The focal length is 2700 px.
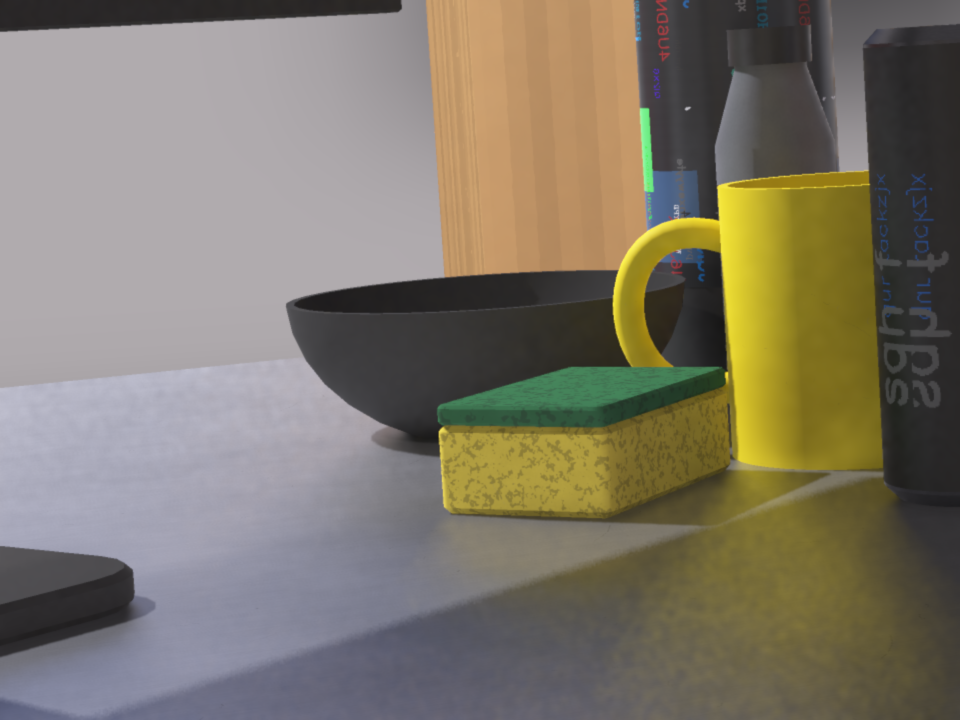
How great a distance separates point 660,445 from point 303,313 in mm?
186

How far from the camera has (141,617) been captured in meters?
0.678

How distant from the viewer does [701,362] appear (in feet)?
3.392

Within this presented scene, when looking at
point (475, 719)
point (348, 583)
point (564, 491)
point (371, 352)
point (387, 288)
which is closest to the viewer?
point (475, 719)

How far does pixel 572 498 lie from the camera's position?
2.548 ft

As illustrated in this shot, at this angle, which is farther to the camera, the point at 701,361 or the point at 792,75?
the point at 701,361

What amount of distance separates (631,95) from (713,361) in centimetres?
233.6

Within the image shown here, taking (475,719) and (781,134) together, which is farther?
(781,134)

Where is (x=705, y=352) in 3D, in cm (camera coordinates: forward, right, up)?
(103.2, 8.6, 0.3)

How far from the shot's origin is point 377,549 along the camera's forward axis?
75.0 centimetres

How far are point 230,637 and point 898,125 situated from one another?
9.48 inches

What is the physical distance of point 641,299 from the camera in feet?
2.881

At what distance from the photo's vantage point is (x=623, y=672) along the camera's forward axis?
585 millimetres

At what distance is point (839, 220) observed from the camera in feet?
2.698

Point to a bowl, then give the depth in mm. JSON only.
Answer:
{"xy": [466, 344], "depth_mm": 907}

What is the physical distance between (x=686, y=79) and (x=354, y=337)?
185 millimetres

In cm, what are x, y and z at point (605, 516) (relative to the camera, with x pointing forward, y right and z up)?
(77.4, 3.6, -4.5)

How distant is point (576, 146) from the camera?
3.324m
